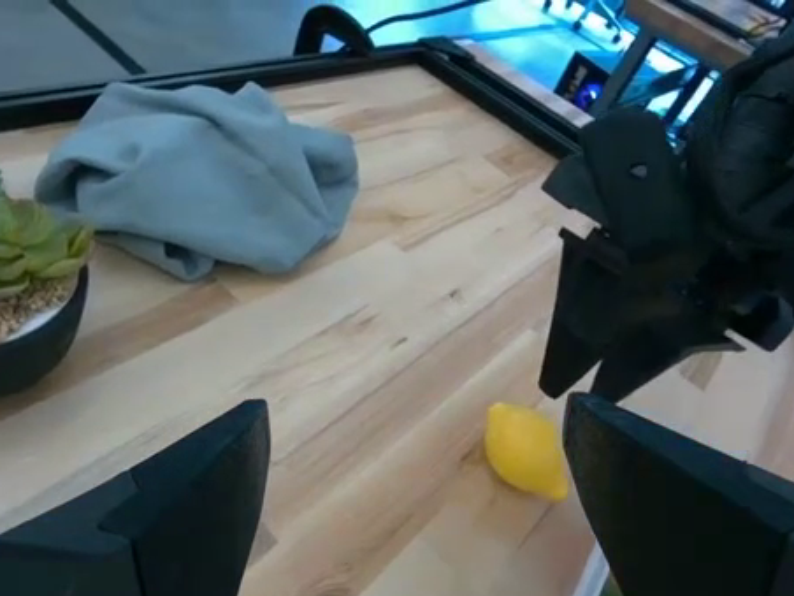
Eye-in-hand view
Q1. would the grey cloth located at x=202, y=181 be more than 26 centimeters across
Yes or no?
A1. No.

